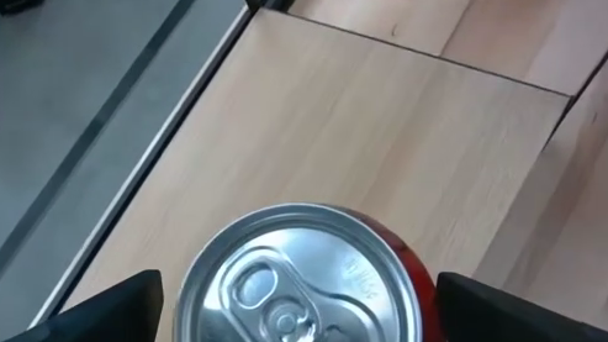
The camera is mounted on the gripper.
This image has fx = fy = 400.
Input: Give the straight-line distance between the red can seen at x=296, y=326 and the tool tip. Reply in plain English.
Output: Distance from the claw tips to the red can seen at x=296, y=326 is estimated at 3 cm.
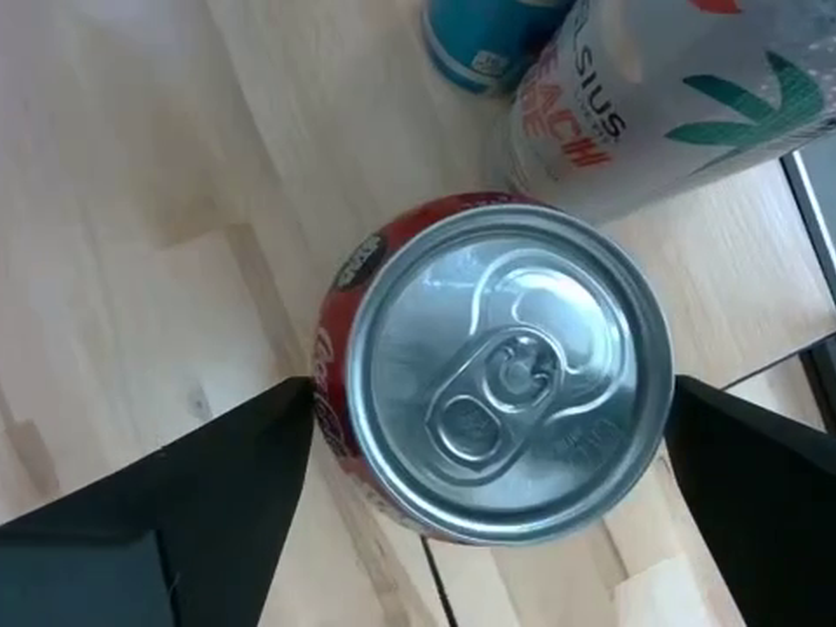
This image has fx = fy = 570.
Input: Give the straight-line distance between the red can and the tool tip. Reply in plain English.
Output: Distance from the claw tips to the red can is estimated at 2 cm.
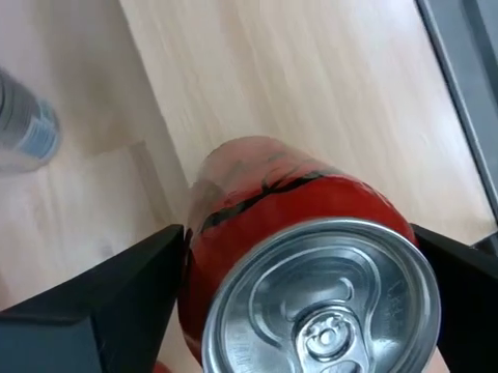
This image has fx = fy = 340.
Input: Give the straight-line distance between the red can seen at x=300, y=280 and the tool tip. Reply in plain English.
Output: Distance from the claw tips to the red can seen at x=300, y=280 is estimated at 4 cm.
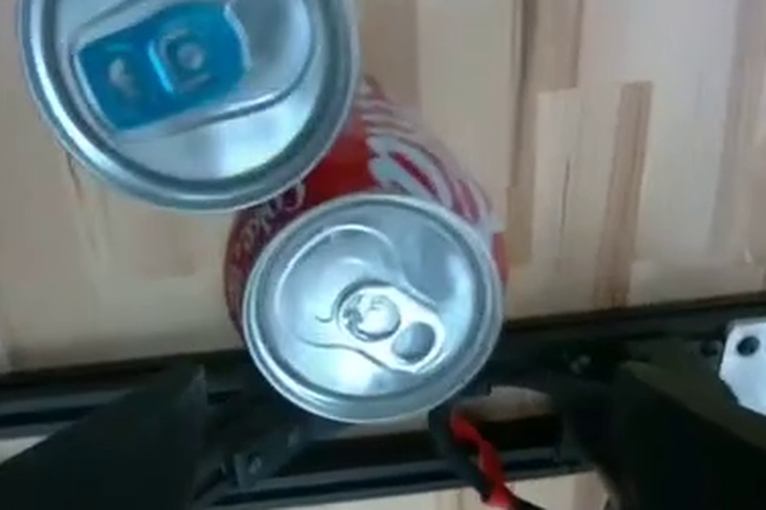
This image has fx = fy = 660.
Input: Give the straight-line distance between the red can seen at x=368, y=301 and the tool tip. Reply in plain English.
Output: Distance from the claw tips to the red can seen at x=368, y=301 is estimated at 3 cm.
